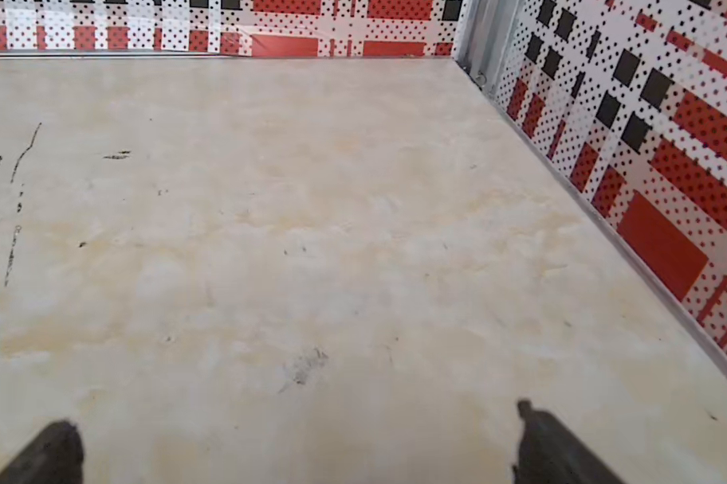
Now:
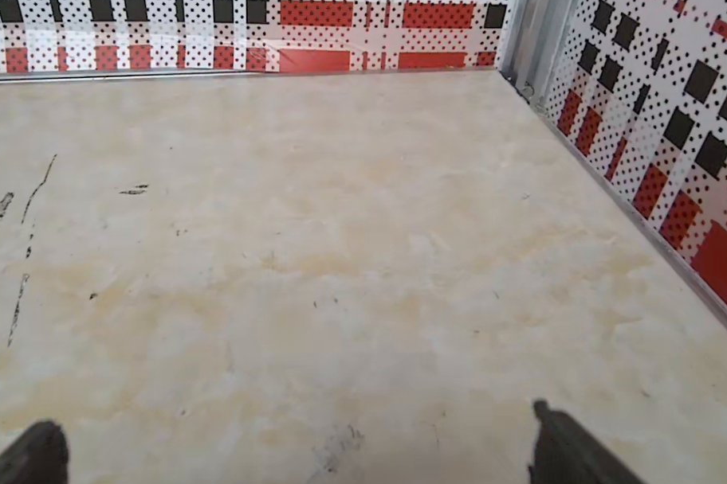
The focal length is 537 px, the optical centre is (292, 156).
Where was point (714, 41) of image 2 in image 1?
[637, 32]
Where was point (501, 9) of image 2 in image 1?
[457, 3]
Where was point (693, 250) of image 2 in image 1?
[619, 217]
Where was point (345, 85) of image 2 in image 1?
[313, 69]
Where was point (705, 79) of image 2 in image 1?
[629, 65]
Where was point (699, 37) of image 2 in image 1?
[625, 28]
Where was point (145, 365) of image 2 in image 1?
[133, 302]
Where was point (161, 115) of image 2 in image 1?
[141, 90]
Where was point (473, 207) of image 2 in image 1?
[428, 174]
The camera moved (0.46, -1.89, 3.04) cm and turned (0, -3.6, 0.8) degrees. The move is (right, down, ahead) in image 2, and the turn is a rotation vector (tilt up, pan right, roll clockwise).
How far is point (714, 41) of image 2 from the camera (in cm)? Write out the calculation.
Same point in image 1: (637, 32)
Lens distortion: small, but non-square pixels can throw off triangulation
Depth by eye ≈ 32.7 cm
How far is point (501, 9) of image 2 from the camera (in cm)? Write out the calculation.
Same point in image 1: (457, 3)
Lens distortion: small, but non-square pixels can throw off triangulation
Depth by eye ≈ 48.6 cm
